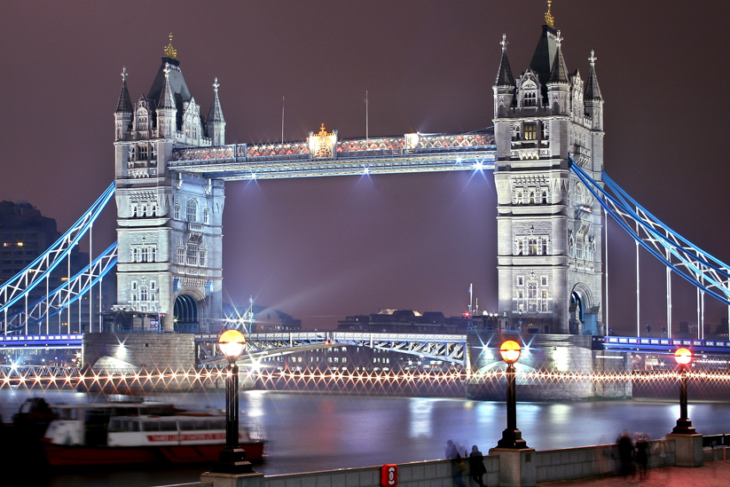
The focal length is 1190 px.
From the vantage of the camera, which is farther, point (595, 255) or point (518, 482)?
point (595, 255)

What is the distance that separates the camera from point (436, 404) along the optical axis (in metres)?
73.4

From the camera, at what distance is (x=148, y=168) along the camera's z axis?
76.7m

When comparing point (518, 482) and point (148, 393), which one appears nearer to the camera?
point (518, 482)

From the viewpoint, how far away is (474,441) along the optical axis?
47293mm

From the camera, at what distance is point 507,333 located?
215 ft

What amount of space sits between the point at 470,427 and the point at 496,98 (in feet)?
71.2

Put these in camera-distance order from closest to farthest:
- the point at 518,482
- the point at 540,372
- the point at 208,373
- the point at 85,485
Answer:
the point at 518,482 < the point at 85,485 < the point at 540,372 < the point at 208,373

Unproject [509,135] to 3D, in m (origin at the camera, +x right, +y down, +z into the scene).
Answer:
(8.12, -6.08, 66.96)

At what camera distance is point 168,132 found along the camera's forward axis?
251 feet

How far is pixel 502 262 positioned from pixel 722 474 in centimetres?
4257

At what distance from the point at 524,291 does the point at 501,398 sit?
6.88 metres

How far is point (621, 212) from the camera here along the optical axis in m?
69.2

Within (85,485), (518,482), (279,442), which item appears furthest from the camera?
(279,442)

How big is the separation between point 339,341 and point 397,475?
187 feet

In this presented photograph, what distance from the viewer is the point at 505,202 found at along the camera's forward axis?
6732cm

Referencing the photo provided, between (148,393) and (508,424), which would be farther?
(148,393)

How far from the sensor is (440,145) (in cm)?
6757

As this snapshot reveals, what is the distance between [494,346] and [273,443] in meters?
22.9

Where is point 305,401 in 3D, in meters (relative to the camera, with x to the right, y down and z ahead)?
(-3.89, 10.34, 77.71)

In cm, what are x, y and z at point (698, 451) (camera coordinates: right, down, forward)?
(739, 460, 2646)

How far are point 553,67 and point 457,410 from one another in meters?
20.0

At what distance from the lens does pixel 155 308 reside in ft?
250
